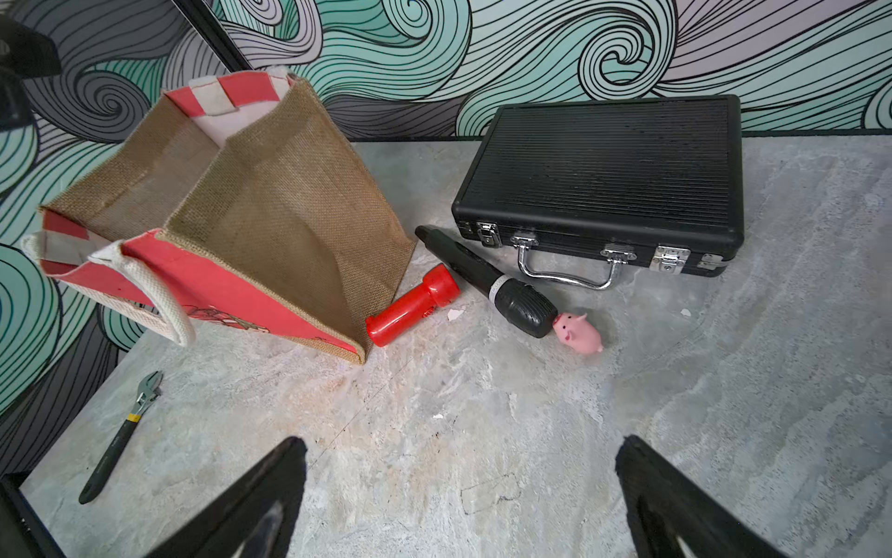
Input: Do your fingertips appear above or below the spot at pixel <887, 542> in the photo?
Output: The fingertips appear above the spot at pixel <887, 542> in the photo.
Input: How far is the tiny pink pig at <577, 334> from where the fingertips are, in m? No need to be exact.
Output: The tiny pink pig at <577, 334> is 0.24 meters away.
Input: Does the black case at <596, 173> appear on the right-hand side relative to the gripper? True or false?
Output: True
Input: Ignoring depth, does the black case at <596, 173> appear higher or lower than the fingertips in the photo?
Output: In the photo, the black case at <596, 173> appears higher than the fingertips.
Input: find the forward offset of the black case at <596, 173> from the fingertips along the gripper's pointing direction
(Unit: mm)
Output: Roughly 313 millimeters.
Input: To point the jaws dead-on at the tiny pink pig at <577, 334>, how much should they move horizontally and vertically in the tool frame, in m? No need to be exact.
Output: The in-plane displacement from the gripper axis to the tiny pink pig at <577, 334> amounts to 0.12 meters right and 0.10 meters down.
